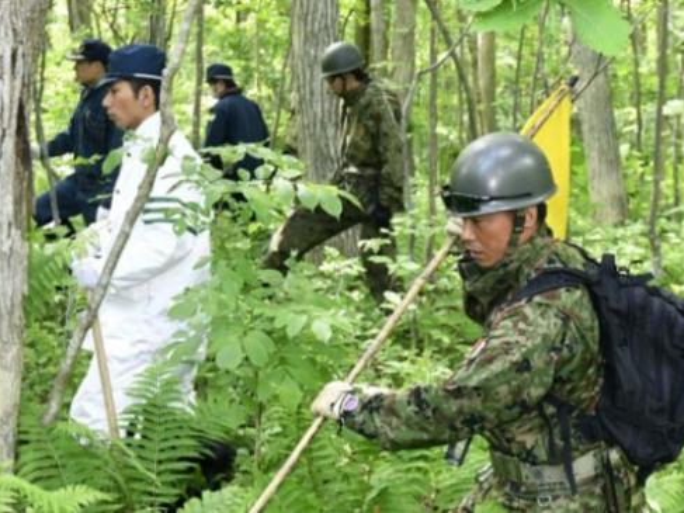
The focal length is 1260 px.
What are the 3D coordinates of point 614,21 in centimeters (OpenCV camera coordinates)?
(68, -58, 311)

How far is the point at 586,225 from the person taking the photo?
522 inches

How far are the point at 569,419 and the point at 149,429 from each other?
2047mm

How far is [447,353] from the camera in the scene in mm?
8968

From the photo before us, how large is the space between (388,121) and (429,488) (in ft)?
14.1

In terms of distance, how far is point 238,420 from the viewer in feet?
17.7

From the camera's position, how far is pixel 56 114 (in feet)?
45.2

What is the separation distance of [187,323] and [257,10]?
7765mm

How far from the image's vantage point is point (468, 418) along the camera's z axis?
382 centimetres

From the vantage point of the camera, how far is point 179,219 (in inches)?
197

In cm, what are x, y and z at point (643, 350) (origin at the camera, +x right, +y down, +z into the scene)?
(92, 29, 384)

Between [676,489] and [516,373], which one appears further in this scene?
[676,489]

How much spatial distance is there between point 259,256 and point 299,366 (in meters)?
4.56

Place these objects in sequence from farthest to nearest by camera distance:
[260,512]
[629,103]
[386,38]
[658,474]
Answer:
[629,103] → [386,38] → [658,474] → [260,512]

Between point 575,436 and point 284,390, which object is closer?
point 575,436

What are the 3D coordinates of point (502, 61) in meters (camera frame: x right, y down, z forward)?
(3.11, -3.80, 24.40)

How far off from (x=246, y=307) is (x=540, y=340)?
5.54ft

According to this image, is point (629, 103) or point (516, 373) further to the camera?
point (629, 103)

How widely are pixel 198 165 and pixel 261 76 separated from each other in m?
12.1

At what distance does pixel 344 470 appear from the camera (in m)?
5.33

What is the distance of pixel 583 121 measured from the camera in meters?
14.7

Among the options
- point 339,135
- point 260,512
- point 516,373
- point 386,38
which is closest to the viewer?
point 516,373

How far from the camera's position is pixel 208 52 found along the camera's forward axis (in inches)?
752
